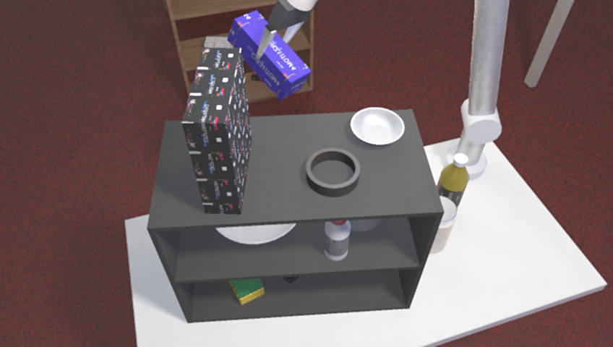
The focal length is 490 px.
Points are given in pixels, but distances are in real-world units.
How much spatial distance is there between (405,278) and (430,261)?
0.125 metres

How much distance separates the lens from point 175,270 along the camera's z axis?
2.979 ft

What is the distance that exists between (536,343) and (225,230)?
1363 millimetres

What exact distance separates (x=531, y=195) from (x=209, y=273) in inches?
33.41

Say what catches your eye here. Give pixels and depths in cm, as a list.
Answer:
- bottle (337, 239): 87.5 cm
- box (274, 58): 106.5 cm

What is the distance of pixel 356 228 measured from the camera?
0.965m

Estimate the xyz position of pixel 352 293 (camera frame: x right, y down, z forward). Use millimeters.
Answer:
(100, 263, 1070)

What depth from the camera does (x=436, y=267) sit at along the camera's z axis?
1.123 metres

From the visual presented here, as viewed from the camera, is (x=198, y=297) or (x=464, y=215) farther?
(x=464, y=215)

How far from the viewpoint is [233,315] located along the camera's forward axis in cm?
103.7

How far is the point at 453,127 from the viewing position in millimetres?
2482

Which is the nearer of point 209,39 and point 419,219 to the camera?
point 419,219

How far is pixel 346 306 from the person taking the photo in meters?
1.050

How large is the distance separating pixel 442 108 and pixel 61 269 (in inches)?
76.54

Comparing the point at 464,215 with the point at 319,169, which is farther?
the point at 464,215

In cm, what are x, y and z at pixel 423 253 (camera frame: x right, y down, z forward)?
(21.4, 14.5, 88.9)

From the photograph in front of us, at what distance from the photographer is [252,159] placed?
0.867 meters

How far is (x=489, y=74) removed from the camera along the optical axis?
3.483ft
